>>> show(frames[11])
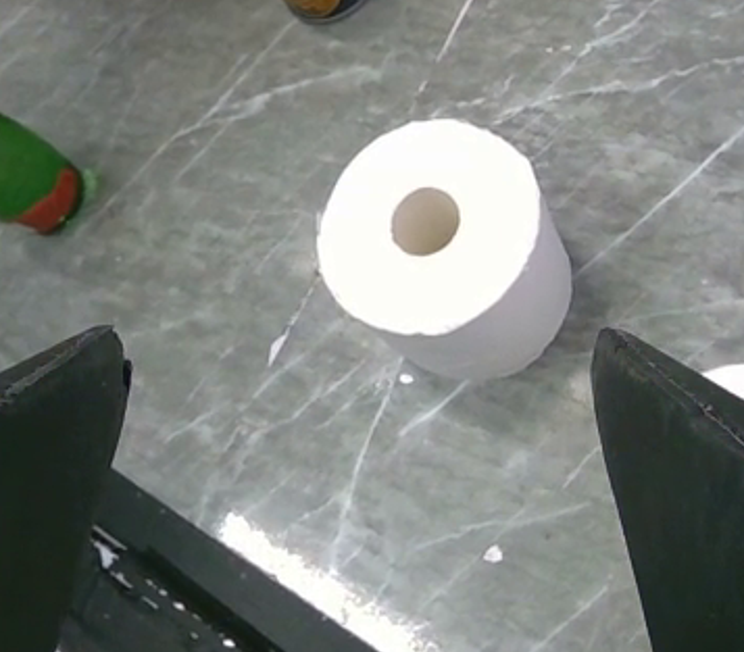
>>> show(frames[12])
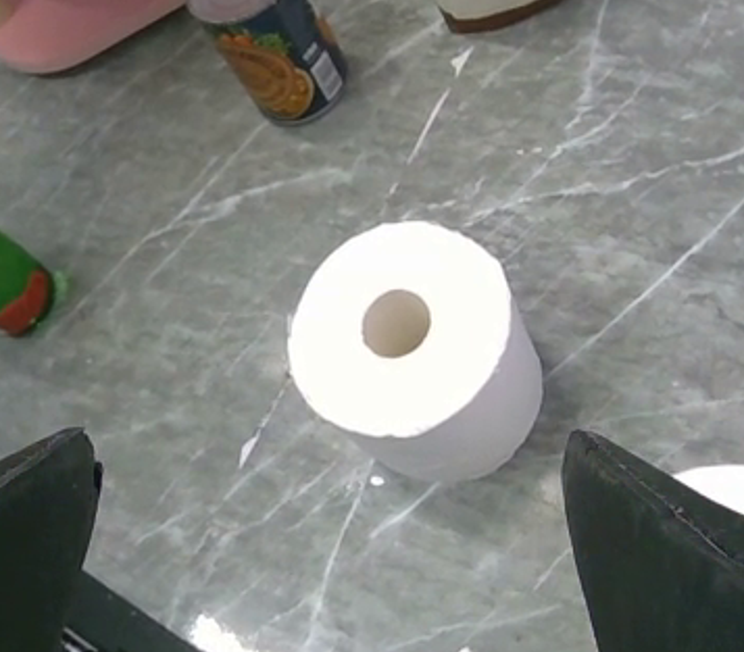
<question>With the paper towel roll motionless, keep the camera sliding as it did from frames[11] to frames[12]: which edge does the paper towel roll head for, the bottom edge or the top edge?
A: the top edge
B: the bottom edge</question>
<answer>B: the bottom edge</answer>
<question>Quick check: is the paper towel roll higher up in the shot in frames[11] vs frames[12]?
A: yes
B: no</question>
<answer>A: yes</answer>
